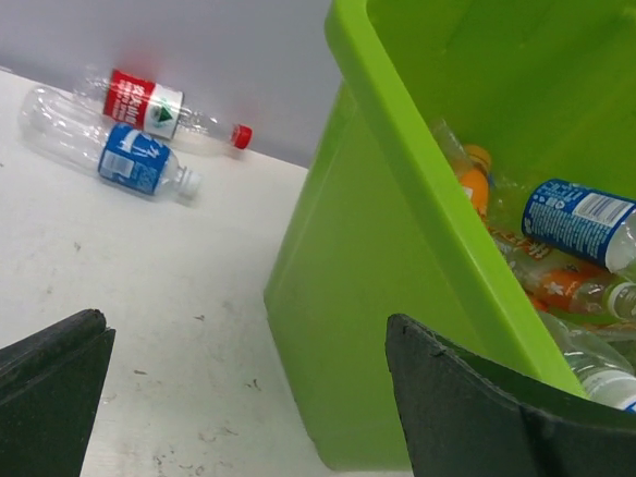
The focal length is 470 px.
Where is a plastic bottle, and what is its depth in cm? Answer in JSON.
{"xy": [69, 133], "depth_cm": 57.1}
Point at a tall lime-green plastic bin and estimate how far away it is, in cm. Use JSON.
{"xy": [576, 84], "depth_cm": 39.2}
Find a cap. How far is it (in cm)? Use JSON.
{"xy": [242, 133], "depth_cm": 66.5}
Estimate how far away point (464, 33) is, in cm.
35.5
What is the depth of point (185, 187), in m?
0.60
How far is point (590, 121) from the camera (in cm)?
39.8
